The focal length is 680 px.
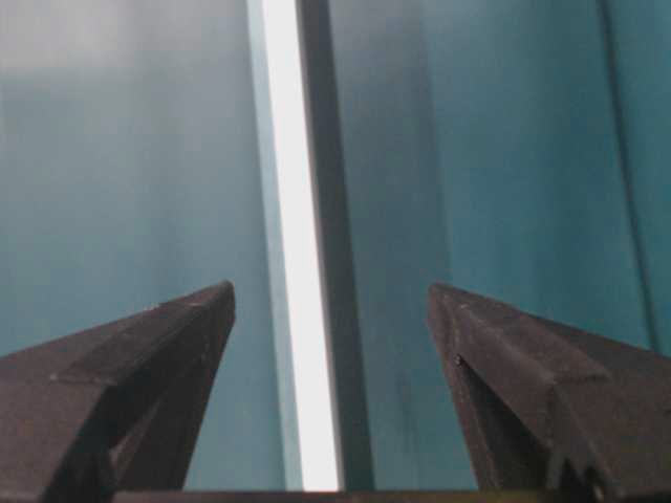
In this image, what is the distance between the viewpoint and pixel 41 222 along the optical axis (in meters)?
0.373

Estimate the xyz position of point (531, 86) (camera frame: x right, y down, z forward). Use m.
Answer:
(0.107, -0.093, 0.364)

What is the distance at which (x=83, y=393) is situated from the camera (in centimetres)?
8.5

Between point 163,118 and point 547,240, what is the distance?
21.7 centimetres

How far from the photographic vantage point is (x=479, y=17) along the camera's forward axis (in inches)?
14.57

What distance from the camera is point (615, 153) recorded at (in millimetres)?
355

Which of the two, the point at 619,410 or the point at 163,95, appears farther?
the point at 163,95

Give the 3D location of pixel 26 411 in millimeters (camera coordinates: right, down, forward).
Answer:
(-36, 18, 82)

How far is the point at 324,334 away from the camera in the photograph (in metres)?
0.357

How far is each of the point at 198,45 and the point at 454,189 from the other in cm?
16.2

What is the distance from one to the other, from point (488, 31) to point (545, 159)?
0.252ft

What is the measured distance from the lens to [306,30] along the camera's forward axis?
1.182 feet

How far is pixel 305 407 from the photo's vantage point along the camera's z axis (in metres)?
0.352

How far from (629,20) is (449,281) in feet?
0.557

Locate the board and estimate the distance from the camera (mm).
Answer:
(299,315), 359 mm

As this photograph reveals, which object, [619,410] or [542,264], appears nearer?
[619,410]

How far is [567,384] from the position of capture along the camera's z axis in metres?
0.088

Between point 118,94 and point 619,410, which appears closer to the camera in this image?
point 619,410
